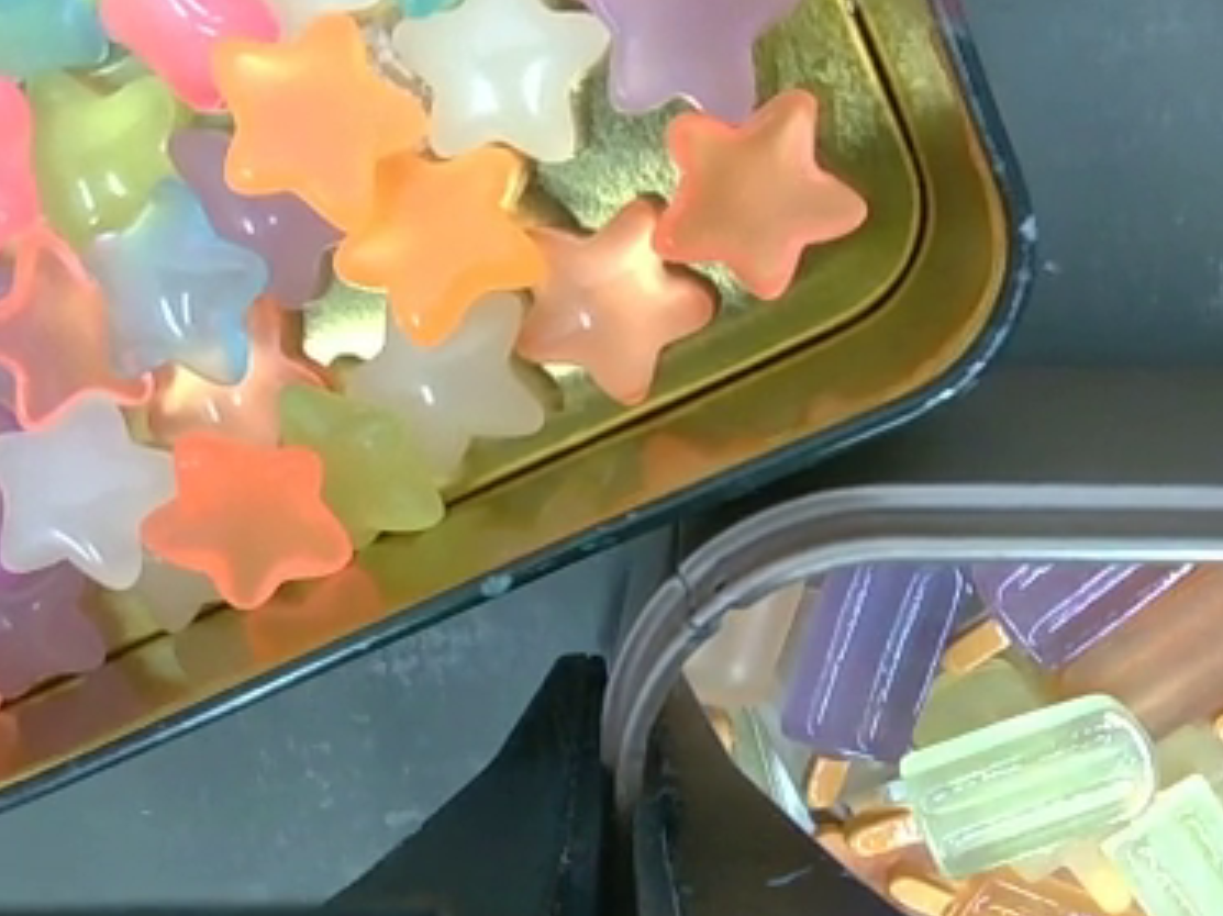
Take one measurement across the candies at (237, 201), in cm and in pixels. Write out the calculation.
Real size ≈ 2.1 cm
Endpoints: (174, 138), (321, 285)
Size in the image = √((321 - 174)² + (285 - 138)²) = 208 px
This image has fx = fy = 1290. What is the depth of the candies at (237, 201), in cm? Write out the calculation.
Distance from the camera = focal length · real size / size in the image = 1290 · 2.1 / 208 = 13.0 cm
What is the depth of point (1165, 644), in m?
0.145
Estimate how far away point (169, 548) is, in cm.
14.5
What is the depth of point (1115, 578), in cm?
14.3
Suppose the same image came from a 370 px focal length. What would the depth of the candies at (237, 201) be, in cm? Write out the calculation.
Distance from the camera = focal length · real size / size in the image = 370 · 2.1 / 208 = 3.7 cm
